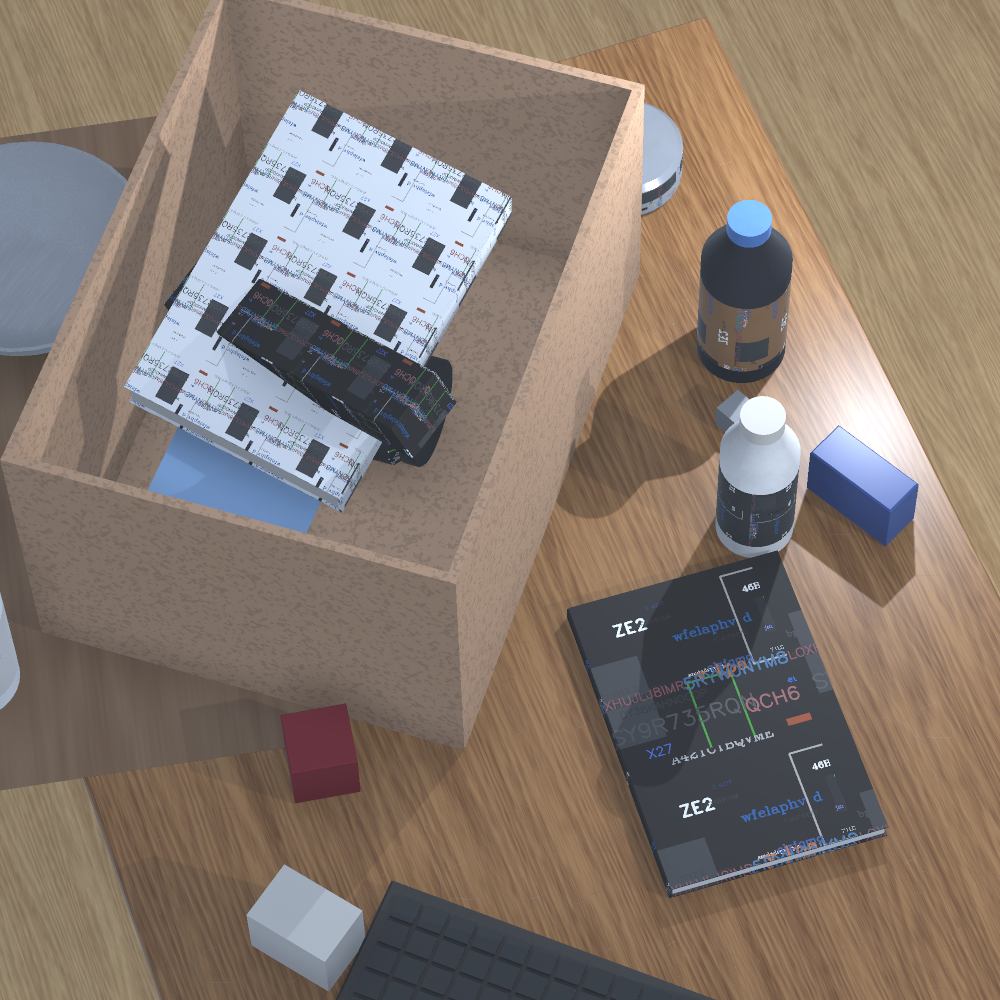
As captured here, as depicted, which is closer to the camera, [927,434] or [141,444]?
[141,444]

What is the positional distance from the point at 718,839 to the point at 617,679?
0.13 metres

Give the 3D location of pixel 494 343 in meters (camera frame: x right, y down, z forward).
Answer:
(-0.004, -0.110, 2.705)

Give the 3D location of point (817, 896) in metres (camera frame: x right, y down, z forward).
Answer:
(0.205, 0.256, 2.483)

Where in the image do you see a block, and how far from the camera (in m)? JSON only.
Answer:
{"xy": [306, 927], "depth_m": 2.428}

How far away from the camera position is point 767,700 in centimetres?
254.4

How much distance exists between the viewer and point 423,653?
8.020 feet

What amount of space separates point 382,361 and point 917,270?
1.14 meters

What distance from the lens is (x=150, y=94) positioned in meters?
3.58

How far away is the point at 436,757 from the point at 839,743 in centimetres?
26.5

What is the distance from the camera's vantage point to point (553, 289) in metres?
2.73

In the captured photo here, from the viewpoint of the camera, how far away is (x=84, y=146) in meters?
2.80

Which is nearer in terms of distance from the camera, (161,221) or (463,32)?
(161,221)

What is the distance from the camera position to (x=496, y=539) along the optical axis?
2.45m

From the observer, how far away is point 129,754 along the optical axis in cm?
254.5

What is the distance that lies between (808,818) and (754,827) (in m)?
0.04

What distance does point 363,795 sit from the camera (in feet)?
8.29

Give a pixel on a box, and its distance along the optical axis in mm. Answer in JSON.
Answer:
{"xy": [338, 367], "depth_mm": 2434}
